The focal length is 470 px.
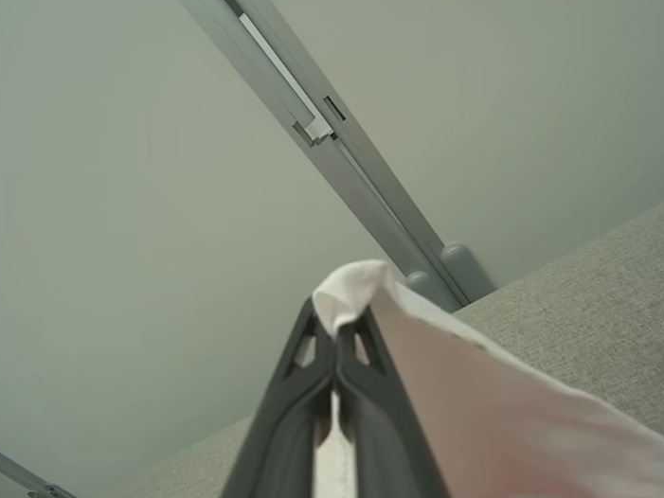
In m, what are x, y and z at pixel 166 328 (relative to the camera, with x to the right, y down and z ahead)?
(-0.247, 0.118, 0.681)

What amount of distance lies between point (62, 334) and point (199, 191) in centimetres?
34.3

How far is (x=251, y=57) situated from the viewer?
0.504 metres

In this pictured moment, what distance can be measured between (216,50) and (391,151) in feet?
0.727

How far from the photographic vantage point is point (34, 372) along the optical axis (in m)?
0.736

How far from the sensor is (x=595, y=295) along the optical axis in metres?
0.257

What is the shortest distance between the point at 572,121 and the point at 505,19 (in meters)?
0.134

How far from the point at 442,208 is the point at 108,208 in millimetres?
424

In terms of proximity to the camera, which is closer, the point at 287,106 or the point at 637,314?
the point at 637,314

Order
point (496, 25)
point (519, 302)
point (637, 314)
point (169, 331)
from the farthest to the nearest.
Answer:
point (169, 331) → point (496, 25) → point (519, 302) → point (637, 314)

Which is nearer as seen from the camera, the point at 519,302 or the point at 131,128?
the point at 519,302

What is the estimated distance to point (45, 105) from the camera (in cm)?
53.2

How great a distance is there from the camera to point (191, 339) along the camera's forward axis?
27.06 inches

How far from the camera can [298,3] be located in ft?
1.567

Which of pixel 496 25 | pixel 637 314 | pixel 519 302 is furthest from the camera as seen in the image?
pixel 496 25

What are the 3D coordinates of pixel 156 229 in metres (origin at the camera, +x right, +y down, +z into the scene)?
(-0.229, -0.025, 0.604)

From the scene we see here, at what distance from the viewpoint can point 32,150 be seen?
558 millimetres

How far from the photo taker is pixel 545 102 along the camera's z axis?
508mm

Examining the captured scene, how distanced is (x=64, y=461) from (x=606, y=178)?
100.6 cm

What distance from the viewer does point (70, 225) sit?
0.606 meters

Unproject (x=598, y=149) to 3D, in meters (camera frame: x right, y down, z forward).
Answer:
(0.298, -0.112, 0.529)

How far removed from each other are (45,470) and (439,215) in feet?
2.911
